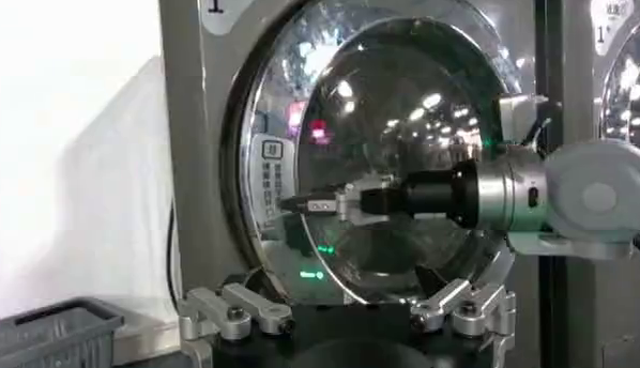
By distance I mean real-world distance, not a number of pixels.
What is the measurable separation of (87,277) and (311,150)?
2.980 ft

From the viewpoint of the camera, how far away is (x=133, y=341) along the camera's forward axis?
3.164 feet

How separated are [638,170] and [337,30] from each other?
36.0 cm

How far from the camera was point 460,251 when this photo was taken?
54.3 centimetres

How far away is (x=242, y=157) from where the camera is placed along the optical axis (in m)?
0.41

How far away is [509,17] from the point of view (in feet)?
2.16

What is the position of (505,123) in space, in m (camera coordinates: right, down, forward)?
(0.176, -0.057, 0.331)

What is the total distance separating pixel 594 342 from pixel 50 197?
1.38 m

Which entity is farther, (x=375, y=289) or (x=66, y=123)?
(x=66, y=123)

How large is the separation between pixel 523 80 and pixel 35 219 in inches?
49.30

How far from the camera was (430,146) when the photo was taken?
21.35 inches

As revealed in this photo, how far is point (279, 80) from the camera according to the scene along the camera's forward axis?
427 mm

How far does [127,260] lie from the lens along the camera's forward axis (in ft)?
3.52

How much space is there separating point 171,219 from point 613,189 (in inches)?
44.30

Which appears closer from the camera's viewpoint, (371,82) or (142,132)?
(371,82)

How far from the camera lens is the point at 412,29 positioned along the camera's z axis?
0.52 metres

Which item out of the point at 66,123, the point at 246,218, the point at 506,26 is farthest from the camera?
the point at 66,123

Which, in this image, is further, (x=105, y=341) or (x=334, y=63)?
(x=105, y=341)

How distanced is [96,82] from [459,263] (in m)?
1.10

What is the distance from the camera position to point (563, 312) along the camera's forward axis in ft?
2.38

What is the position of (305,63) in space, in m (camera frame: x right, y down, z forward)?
(-0.018, -0.151, 0.447)

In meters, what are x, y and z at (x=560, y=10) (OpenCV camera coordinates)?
(0.478, -0.346, 0.695)

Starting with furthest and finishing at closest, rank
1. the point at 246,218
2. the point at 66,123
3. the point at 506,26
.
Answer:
the point at 66,123 > the point at 506,26 > the point at 246,218
